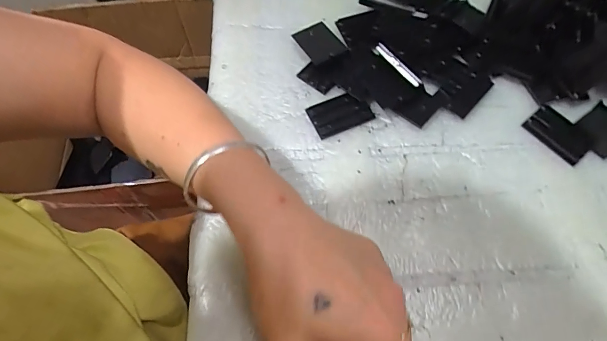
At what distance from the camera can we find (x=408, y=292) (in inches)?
10.62

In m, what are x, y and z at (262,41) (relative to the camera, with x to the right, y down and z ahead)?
(-0.042, -0.132, 0.371)

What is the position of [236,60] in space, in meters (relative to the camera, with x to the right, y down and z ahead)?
(-0.066, -0.107, 0.356)

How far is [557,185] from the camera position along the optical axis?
0.307 metres

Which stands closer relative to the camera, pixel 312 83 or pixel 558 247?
pixel 558 247

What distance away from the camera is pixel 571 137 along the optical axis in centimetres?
32.0

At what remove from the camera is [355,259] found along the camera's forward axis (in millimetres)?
194

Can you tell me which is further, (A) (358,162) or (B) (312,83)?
(B) (312,83)

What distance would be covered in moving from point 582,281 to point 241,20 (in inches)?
14.76

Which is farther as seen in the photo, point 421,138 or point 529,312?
point 421,138

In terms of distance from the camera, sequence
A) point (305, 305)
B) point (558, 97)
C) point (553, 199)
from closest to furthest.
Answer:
1. point (305, 305)
2. point (553, 199)
3. point (558, 97)

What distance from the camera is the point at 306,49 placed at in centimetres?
35.4

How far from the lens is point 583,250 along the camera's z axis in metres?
0.283

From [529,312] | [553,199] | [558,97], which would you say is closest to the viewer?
[529,312]

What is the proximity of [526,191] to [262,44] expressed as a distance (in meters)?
0.278

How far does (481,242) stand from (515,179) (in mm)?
68

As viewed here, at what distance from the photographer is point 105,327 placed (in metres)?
0.234

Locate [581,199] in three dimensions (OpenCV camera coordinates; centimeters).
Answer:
(23.0, 2.4, 30.2)

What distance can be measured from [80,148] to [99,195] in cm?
37.9

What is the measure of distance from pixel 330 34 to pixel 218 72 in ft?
0.384

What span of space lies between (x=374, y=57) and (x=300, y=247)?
8.98 inches

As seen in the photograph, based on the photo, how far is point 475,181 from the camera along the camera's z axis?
0.307 meters

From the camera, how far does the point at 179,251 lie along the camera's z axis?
0.455 metres
